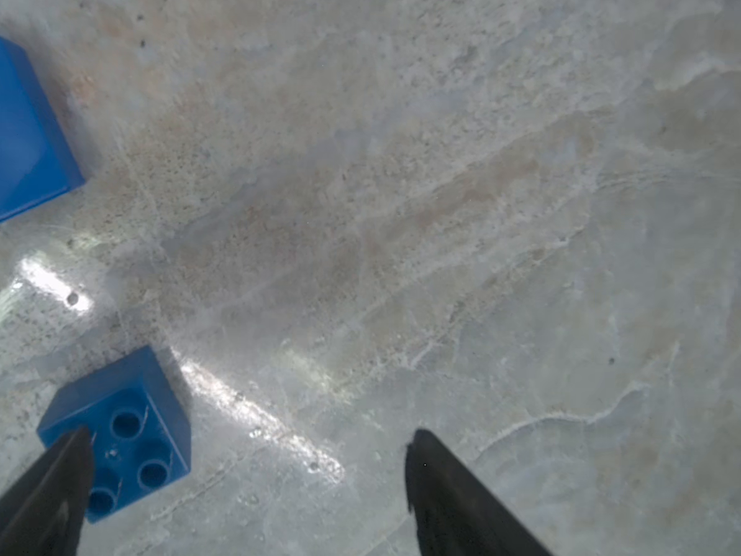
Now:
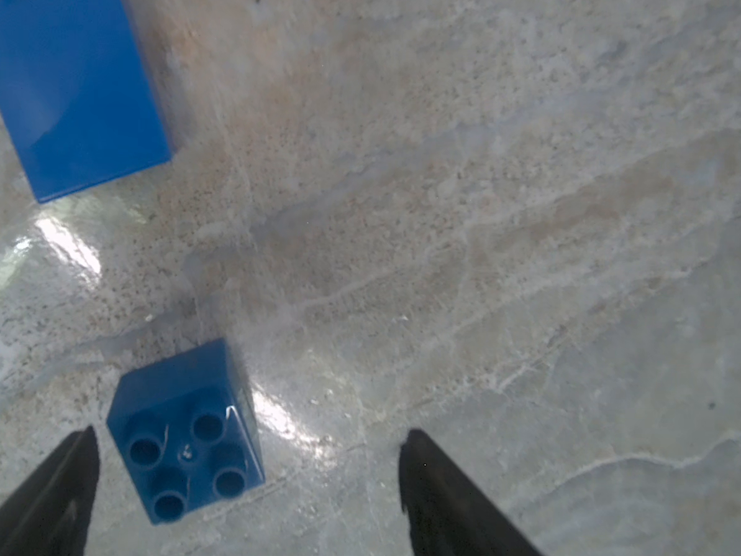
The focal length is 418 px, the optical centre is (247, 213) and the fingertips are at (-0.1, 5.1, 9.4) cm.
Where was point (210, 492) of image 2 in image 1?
[137, 486]
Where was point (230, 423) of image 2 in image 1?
[149, 420]
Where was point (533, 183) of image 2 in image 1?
[412, 177]
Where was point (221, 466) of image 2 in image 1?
[144, 460]
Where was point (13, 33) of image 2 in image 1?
out of view
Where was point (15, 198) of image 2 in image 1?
out of view
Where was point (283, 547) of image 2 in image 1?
[230, 538]
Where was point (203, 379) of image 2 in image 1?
[124, 383]
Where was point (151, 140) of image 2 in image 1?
[50, 177]
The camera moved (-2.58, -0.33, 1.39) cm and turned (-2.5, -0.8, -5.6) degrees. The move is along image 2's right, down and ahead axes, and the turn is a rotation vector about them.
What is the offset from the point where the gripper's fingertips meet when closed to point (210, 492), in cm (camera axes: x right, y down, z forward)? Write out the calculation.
Same point in image 1: (137, 486)
Lens distortion: small
With the camera's turn undone = (137, 486) rotated by (2.5, 0.8, 5.6) degrees = (122, 448)
Parallax in x = 122 − 210 = -88 px
Pixels from centre = 122 − 247 = -125 px
Depth = (focal length × move right − pixels from centre × move ahead) / parallax = (418 × (-2.58) − (-125) × 1.39) / (-88) = (-1078.44 − (-173.75)) / (-88) = -904.69 / (-88) = 10.3 cm
Right of the camera ≈ -0.9 cm
Down from the camera ≈ 6.4 cm
Offset = (right, down, depth) − fingertips = (-0.9, 6.4, 10.3) − (-0.1, 5.1, 9.4) = (-0.8, 1.3, 0.9) cm
Is that point where the fingertips would close? maybe
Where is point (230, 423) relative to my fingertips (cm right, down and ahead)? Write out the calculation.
Same point in image 1: (149, 420)
Lens distortion: small
With the camera's turn undone = (149, 420) rotated by (2.5, 0.8, 5.6) degrees = (139, 387)
Parallax in x = 139 − 230 = -91 px
Pixels from centre = 139 − 247 = -108 px
Depth = (focal length × move right − pixels from centre × move ahead) / parallax = (418 × (-2.58) − (-108) × 1.39) / (-91) = (-1078.44 − (-150.12)) / (-91) = -928.32 / (-91) = 10.2 cm
Right of the camera ≈ -0.4 cm
Down from the camera ≈ 4.8 cm
Offset = (right, down, depth) − fingertips = (-0.4, 4.8, 10.2) − (-0.1, 5.1, 9.4) = (-0.3, -0.3, 0.8) cm
Is that point where the fingertips would close? maybe
